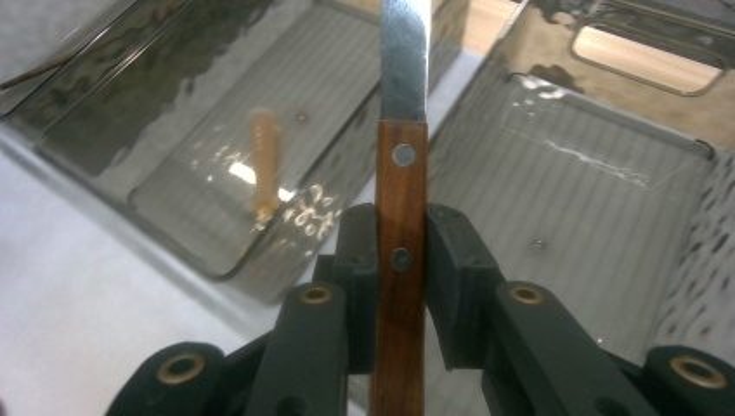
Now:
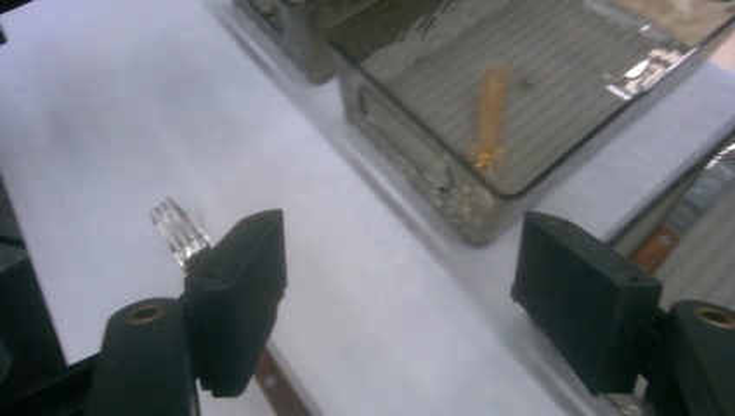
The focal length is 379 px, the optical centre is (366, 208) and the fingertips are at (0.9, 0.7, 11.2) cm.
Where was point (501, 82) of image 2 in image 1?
[265, 129]
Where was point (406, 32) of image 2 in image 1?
[172, 101]
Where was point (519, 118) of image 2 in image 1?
[297, 157]
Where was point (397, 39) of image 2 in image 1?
[163, 110]
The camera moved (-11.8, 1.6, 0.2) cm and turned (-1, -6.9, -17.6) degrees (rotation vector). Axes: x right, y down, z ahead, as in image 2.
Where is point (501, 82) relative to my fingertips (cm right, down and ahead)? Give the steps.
Match in image 1: (265, 129)
Lens distortion: small
With the camera's turn undone = (265, 129) rotated by (1, 6.9, 17.6) degrees = (340, 104)
Parallax in x = 340 - 501 = -161 px
Pixels from centre = 340 - 366 = -26 px
Depth = (focal length * move right - pixels from centre * move ahead) / parallax = (379 * (-11.8) - (-26) * 0.2) / (-161) = (-4472.2 - (-5.2)) / (-161) = -4467 / (-161) = 27.7 cm
Right of the camera = (x - centre x) * depth / focal length = (501 - 366) * 27.7 / 379 = 9.9 cm
Down from the camera = (y - centre y) * depth / focal length = (82 - 208) * 27.7 / 379 = -9.2 cm
From the fingertips = (right, down, depth) - fingertips = (9.9, -9.2, 27.7) - (0.9, 0.7, 11.2) = (9.0, -9.9, 16.5) cm
Between the fingers? no
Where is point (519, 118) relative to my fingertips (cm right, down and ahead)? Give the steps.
Match in image 1: (297, 157)
Lens distortion: small
With the camera's turn undone = (297, 157) rotated by (1, 6.9, 17.6) degrees = (362, 140)
Parallax in x = 362 - 519 = -157 px
Pixels from centre = 362 - 366 = -4 px
Depth = (focal length * move right - pixels from centre * move ahead) / parallax = (379 * (-11.8) - (-4) * 0.2) / (-157) = (-4472.2 - (-0.8)) / (-157) = -4471.4 / (-157) = 28.5 cm
Right of the camera = (x - centre x) * depth / focal length = (519 - 366) * 28.5 / 379 = 11.5 cm
Down from the camera = (y - centre y) * depth / focal length = (118 - 208) * 28.5 / 379 = -6.8 cm
From the fingertips = (right, down, depth) - fingertips = (11.5, -6.8, 28.5) - (0.9, 0.7, 11.2) = (10.6, -7.5, 17.3) cm
Between the fingers? no
